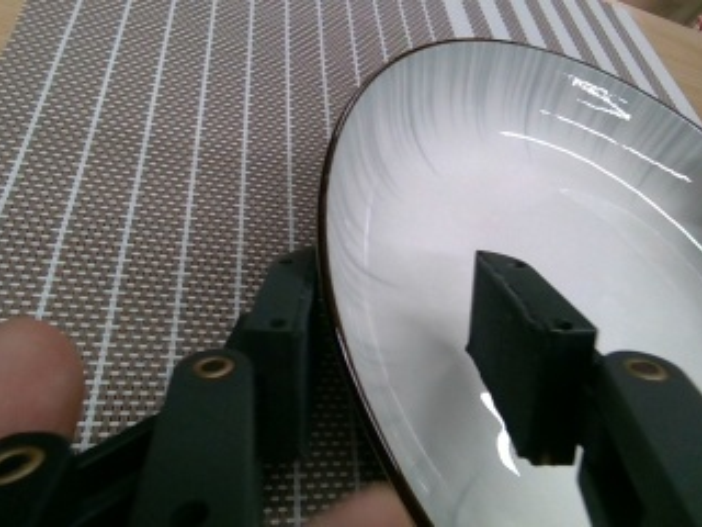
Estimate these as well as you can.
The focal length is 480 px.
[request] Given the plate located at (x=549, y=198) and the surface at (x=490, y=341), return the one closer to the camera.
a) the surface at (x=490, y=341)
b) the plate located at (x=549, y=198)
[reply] a
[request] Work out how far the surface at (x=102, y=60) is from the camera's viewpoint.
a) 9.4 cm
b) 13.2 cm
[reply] b
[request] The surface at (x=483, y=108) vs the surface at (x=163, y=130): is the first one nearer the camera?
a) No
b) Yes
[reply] a
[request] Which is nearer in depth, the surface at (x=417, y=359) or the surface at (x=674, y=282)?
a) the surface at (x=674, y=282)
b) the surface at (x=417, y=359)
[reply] b
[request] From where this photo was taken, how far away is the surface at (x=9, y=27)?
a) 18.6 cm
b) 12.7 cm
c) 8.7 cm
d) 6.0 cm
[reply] b
